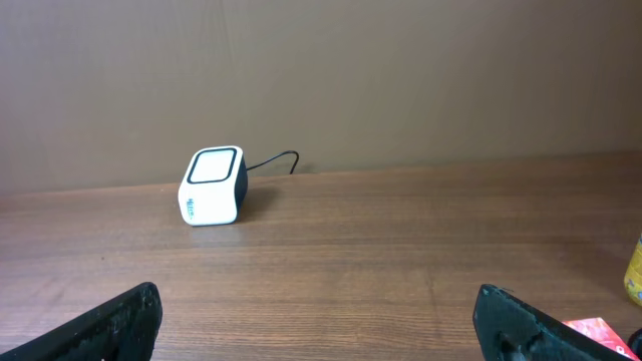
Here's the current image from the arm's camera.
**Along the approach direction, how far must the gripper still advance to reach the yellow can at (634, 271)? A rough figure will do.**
16 cm ahead.

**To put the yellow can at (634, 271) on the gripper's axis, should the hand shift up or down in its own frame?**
Go down.

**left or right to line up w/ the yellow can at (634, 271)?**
The yellow can at (634, 271)? right.

